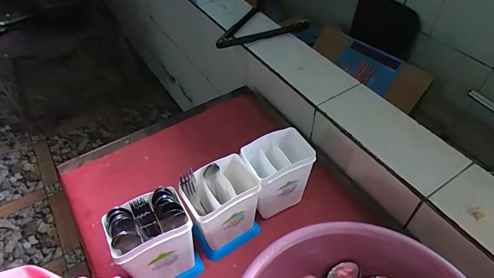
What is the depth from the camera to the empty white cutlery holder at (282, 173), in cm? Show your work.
Edges: (271, 132), (294, 205)
True span across the line of sight ≈ 15.6 cm
Span in pixels = √((294 − 271)² + (205 − 132)²) = 77 px
Focal length ≈ 330 px
Depth = focal length × true span / span in pixels = 330 × 15.6 / 77 = 66.9 cm
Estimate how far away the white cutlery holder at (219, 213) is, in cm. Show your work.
Edges: (209, 163), (242, 244)
True span across the line of sight ≈ 16.6 cm
Span in pixels = √((242 − 209)² + (244 − 163)²) = 87 px
Depth = focal length × true span / span in pixels = 330 × 16.6 / 87 = 63.0 cm
